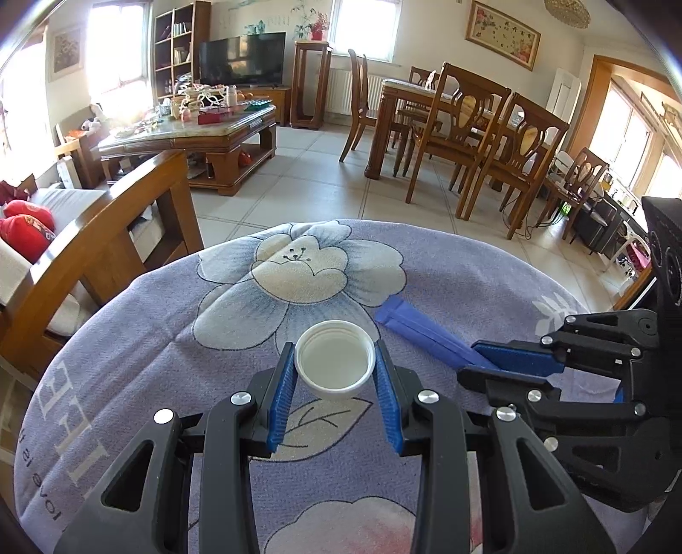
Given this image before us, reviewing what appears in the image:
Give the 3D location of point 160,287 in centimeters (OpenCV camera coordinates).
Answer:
(-11.7, 0.1, 14.9)

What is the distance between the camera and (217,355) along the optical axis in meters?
0.130

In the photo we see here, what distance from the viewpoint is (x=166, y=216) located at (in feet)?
2.590

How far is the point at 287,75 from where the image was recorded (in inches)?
88.39

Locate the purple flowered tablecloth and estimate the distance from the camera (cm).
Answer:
(171, 341), 12.8 cm

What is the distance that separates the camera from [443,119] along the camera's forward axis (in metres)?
1.300

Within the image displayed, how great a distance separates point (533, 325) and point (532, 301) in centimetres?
2.7

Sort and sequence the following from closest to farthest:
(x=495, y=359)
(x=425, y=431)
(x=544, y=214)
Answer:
(x=425, y=431), (x=495, y=359), (x=544, y=214)

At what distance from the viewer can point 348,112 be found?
103.02 inches

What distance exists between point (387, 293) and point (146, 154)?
1.918 metres

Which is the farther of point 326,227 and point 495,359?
point 326,227

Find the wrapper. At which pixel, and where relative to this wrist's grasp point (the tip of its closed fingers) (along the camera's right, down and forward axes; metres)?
(418, 328), offset (0.048, -0.010, 0.015)

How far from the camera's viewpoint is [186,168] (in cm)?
75.1

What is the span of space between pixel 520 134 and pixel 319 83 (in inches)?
84.40

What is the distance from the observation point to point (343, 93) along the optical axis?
8.070 feet

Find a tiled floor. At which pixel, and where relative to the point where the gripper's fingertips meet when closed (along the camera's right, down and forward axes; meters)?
(299,179), offset (-0.251, -0.766, 1.566)

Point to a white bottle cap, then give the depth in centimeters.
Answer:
(335, 367), 12.3 centimeters

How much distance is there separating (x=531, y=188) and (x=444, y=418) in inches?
77.00

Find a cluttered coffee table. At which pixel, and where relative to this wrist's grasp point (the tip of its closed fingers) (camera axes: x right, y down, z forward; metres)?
(192, 132), offset (-0.833, -0.928, 1.047)

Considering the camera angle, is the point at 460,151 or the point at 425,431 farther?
the point at 460,151

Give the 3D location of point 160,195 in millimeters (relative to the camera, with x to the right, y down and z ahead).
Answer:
(-564, -292, 680)

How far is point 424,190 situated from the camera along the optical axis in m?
1.829
